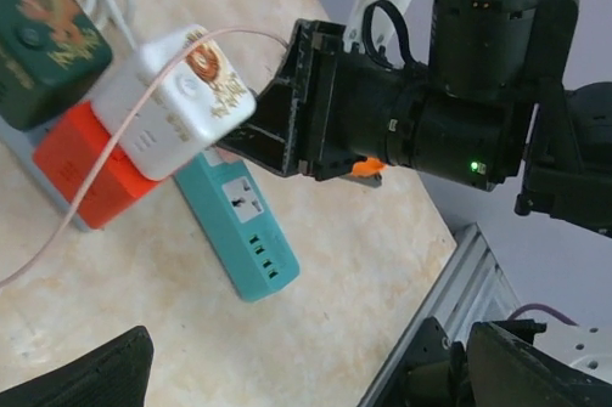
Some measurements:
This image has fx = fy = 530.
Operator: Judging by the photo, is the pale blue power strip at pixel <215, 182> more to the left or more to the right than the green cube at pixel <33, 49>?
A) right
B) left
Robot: A
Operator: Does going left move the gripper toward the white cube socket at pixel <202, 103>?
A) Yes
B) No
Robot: A
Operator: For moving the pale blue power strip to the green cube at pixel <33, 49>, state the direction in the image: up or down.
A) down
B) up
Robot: B
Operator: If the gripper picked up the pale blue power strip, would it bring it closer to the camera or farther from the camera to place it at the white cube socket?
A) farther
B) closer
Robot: B
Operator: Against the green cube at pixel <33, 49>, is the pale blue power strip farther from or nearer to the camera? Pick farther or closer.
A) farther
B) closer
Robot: A
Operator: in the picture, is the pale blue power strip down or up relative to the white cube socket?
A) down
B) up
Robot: A
